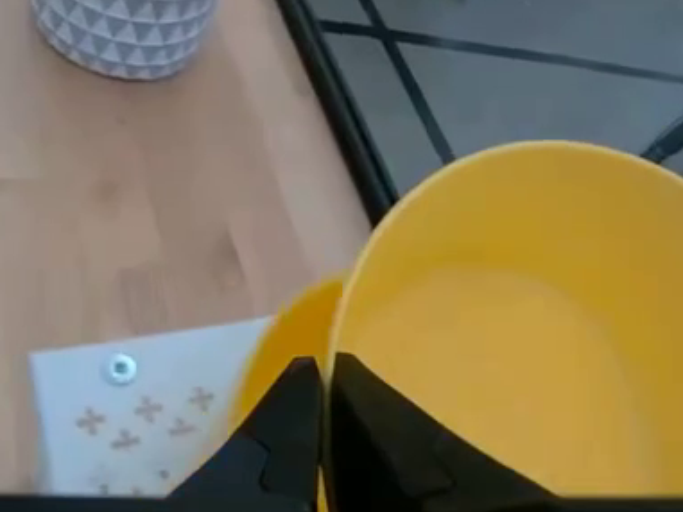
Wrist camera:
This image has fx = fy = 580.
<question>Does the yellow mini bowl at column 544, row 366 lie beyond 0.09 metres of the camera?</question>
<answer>Yes.</answer>
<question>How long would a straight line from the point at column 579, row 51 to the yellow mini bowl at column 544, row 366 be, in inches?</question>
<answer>122.4</answer>
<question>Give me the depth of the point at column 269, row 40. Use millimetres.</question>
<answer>507</answer>
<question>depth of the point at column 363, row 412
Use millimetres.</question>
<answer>80</answer>
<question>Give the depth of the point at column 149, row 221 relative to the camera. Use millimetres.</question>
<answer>352</answer>
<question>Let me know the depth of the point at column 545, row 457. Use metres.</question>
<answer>0.156</answer>
